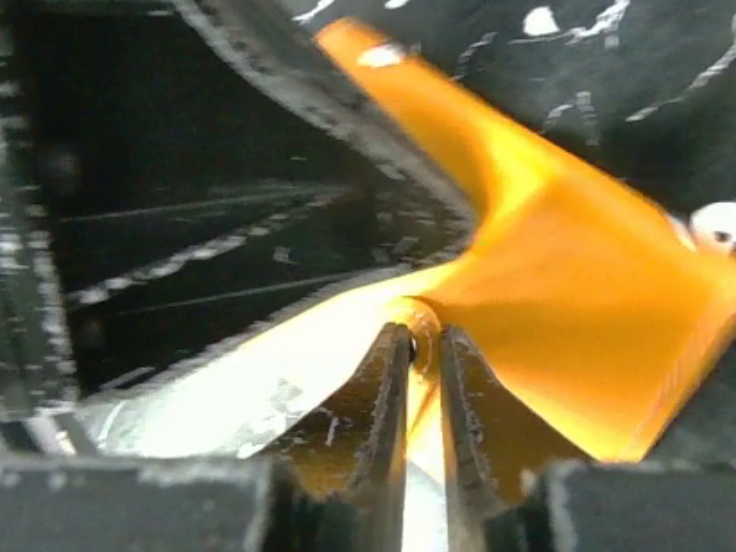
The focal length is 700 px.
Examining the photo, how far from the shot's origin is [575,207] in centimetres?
13.5

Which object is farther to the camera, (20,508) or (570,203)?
(570,203)

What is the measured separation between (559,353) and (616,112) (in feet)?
0.16

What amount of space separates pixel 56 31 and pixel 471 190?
8.5 centimetres

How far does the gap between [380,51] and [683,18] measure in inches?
2.57

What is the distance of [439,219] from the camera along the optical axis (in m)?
0.13

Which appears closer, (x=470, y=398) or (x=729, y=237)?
(x=470, y=398)

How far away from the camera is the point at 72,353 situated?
0.327 feet

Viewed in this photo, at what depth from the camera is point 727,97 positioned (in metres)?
0.12

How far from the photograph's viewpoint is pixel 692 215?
0.13 metres

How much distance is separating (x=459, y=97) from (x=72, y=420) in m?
0.18

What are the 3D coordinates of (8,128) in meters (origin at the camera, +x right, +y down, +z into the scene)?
(-0.035, -0.015, 0.072)

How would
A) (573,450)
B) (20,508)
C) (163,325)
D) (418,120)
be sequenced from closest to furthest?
(20,508), (573,450), (163,325), (418,120)

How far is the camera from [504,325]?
0.14 meters

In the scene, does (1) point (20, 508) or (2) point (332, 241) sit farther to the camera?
(2) point (332, 241)

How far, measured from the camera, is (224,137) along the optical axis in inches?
3.93

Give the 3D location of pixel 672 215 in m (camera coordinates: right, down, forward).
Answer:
(0.060, -0.012, 0.134)

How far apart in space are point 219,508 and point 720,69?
124 mm

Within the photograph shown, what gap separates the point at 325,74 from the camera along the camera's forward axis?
0.10 m

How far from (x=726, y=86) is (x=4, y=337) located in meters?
0.12

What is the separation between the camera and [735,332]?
132mm

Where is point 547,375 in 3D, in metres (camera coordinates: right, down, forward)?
(0.036, 0.020, 0.140)

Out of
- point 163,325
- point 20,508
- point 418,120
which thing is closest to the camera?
point 20,508
